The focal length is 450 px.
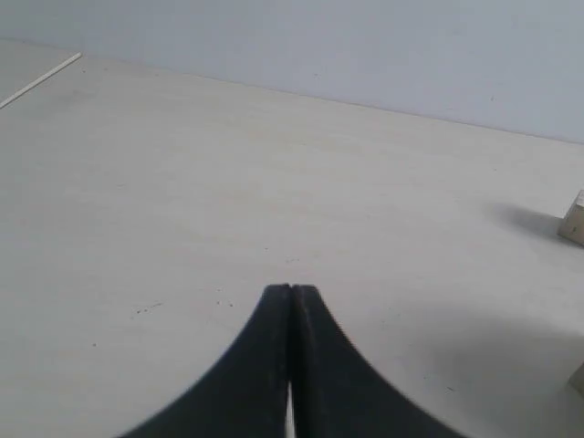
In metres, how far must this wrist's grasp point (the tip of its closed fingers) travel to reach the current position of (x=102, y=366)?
0.207

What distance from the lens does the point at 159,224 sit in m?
0.387

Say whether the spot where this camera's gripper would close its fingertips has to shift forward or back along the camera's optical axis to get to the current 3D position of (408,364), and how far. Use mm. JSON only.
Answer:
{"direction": "forward", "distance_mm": 188}

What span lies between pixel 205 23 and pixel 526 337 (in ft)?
1.739

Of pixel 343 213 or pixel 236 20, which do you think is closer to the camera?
pixel 343 213

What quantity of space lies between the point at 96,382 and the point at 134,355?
2.6 cm

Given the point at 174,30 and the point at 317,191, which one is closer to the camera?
the point at 317,191

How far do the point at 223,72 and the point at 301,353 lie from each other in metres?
0.619

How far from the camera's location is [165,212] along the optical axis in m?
0.402

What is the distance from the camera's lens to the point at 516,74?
0.608m

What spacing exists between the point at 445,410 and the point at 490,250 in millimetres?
187

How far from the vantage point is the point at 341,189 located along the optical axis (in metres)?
0.472

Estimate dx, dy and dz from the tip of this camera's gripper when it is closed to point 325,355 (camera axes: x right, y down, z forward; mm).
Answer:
(5, -3, -37)

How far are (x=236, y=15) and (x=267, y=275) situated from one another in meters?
0.399

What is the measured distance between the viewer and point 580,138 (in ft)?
2.133

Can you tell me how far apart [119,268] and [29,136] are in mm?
225

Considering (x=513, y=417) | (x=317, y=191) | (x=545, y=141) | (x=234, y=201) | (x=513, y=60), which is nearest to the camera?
(x=513, y=417)

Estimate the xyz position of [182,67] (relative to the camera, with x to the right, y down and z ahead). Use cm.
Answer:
(-15.7, -19.2, 66.2)

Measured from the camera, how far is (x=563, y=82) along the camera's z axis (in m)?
0.606

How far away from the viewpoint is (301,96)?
0.657m

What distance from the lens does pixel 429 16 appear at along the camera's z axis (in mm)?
578

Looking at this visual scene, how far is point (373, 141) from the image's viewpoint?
572 millimetres

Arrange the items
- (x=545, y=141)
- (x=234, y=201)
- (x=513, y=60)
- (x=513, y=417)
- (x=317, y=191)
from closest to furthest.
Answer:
1. (x=513, y=417)
2. (x=234, y=201)
3. (x=317, y=191)
4. (x=513, y=60)
5. (x=545, y=141)

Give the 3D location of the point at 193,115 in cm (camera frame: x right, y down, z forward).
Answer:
(-12.0, -10.4, 56.3)

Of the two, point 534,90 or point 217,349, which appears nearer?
point 217,349

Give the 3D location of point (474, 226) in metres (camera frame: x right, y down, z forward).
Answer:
(0.184, 0.028, 0.452)

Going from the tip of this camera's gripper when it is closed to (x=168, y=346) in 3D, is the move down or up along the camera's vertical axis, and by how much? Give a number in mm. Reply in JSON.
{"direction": "down", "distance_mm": 64}
